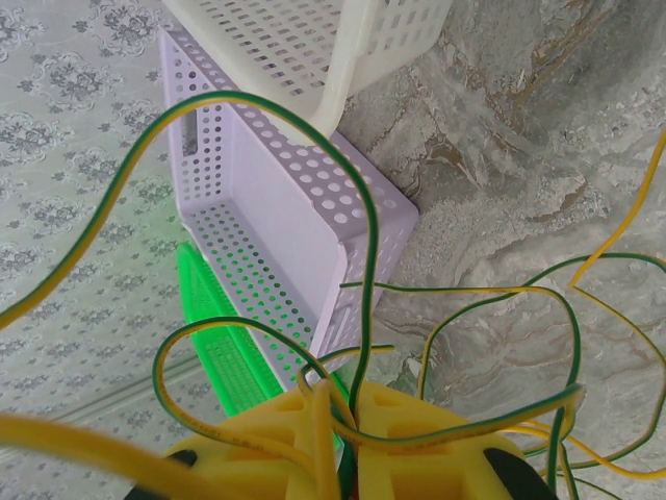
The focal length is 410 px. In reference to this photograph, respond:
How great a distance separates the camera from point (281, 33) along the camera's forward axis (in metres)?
0.27

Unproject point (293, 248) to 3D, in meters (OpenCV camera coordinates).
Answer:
(-0.049, -0.002, 0.494)

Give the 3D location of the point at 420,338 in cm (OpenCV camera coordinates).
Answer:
(7.5, 7.6, 35.2)

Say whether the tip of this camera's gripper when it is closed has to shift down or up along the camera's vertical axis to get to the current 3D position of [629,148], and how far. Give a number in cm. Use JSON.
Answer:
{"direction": "up", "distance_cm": 8.2}

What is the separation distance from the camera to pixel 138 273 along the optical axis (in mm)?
692

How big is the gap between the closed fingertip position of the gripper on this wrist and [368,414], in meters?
0.02

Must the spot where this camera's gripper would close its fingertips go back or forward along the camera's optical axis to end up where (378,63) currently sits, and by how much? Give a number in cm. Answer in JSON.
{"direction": "forward", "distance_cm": 11.0}

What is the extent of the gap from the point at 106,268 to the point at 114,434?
398 mm

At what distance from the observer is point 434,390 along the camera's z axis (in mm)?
359

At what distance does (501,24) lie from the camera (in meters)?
0.21

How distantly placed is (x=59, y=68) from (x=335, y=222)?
0.38 meters

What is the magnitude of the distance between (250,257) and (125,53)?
0.28 metres

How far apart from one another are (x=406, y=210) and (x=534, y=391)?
0.491ft

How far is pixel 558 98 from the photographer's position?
202mm

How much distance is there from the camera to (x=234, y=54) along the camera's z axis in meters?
0.25

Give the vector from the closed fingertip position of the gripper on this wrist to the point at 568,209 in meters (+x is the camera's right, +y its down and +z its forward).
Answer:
(0.124, -0.057, 0.122)

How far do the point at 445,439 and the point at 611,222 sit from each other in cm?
18.5

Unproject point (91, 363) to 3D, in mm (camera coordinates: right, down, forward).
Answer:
(-466, 215, 771)

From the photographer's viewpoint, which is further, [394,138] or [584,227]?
[394,138]

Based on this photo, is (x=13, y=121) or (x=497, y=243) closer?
(x=497, y=243)

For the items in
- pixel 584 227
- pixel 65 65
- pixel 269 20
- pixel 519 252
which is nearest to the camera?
pixel 584 227

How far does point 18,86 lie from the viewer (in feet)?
1.39

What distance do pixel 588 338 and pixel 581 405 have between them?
0.05 metres

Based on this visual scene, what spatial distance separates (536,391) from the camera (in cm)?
26.9

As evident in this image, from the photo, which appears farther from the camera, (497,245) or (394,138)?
(394,138)

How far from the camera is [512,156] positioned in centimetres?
23.2

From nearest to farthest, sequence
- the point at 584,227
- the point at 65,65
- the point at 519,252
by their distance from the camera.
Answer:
the point at 584,227, the point at 519,252, the point at 65,65
